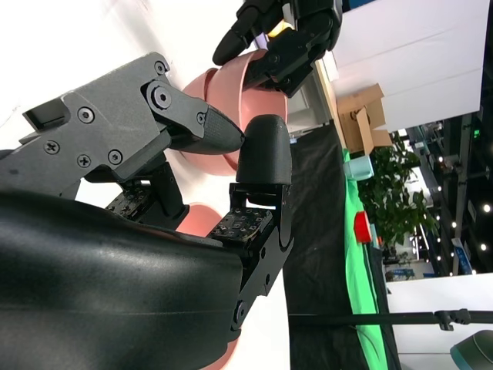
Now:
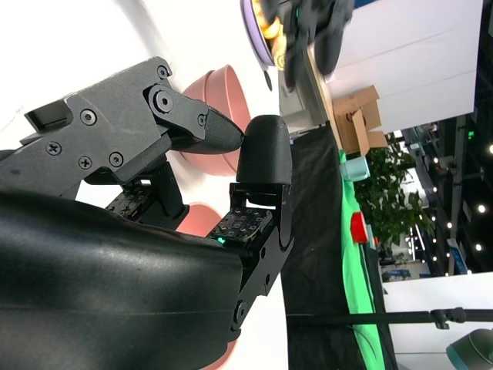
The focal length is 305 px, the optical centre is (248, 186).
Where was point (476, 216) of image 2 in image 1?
[481, 215]
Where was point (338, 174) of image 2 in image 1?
[342, 173]
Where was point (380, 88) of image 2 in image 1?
[384, 86]
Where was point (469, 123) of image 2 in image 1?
[475, 122]
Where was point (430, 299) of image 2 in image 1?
[434, 299]
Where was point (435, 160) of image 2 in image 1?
[440, 159]
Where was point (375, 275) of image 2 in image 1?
[379, 275]
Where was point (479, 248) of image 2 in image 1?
[484, 248]
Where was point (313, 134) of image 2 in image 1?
[316, 133]
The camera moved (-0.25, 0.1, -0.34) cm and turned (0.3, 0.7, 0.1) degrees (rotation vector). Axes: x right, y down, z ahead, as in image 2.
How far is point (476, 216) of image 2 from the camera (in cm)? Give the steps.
Match in image 1: (481, 215)
Lens distortion: small
Without the rotation = (481, 215) rotated by (-0.3, -0.7, -0.1) degrees = (475, 216)
Disparity in x = 475 - 476 = -1 px, too small to triangulate
Depth ~ 420.2 cm
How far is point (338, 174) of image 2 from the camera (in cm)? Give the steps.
Match in image 1: (342, 173)
Lens distortion: small
Without the rotation = (342, 173) rotated by (-0.3, -0.7, -0.1) degrees = (338, 174)
Disparity in x = 338 - 338 = 0 px, too small to triangulate
Depth ~ 98.8 cm
